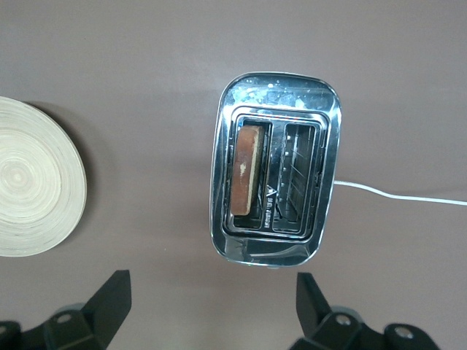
Where would you grab the plate at pixel (x=29, y=183), its right or left side, to pull it out toward the nearest side edge of the image?
left

If the goal is to get the plate at pixel (x=29, y=183) farther from the photo's vertical midline, should I tap its left or right side?
right

